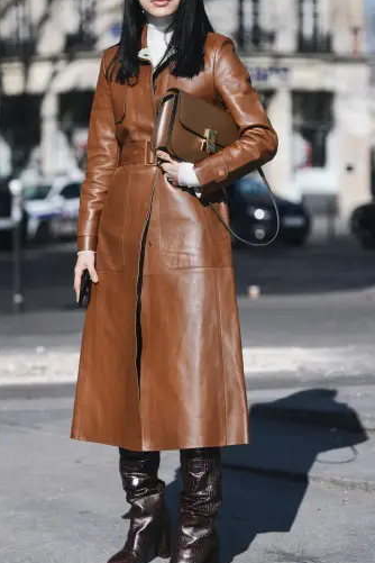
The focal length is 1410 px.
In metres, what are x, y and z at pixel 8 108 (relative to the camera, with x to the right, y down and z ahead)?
(-5.27, -5.09, 41.33)

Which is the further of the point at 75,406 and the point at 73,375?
the point at 73,375

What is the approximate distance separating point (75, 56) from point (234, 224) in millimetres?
16030

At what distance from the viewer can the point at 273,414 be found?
23.0 ft

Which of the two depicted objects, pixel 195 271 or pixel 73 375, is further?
pixel 73 375

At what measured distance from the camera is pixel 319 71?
42913mm

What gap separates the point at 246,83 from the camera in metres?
4.39

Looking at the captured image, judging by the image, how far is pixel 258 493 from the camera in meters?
5.59

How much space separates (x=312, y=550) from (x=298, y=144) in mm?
38756

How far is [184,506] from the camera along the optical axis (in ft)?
14.3

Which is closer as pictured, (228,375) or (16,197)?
(228,375)

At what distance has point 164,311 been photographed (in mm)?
4318

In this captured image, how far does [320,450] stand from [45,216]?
2317 centimetres

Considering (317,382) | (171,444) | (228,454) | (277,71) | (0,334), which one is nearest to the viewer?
(171,444)

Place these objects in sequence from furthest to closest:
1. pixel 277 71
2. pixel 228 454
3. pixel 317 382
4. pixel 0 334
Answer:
pixel 277 71 → pixel 0 334 → pixel 317 382 → pixel 228 454

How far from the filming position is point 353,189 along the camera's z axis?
44.2 m

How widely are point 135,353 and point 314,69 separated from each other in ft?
129

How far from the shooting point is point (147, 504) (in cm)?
448

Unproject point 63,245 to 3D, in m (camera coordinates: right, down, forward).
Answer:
(-2.58, -0.75, 29.24)

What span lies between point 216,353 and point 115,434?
0.41m

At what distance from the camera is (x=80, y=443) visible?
6637 mm

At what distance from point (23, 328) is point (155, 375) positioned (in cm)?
734

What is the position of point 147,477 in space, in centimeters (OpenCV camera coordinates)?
(-13, 62, 447)
